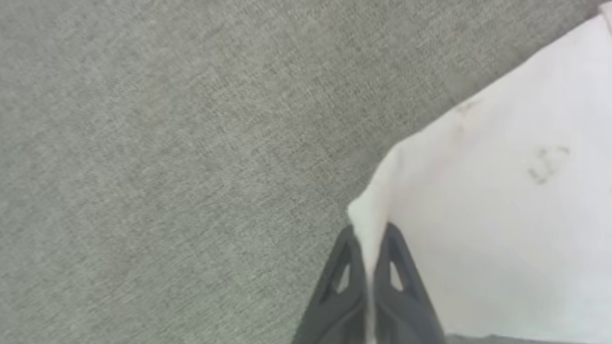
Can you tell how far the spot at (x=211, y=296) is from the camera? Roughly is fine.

15 cm

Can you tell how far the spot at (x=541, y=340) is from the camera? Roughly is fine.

12 cm

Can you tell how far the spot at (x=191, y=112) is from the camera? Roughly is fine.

16 cm

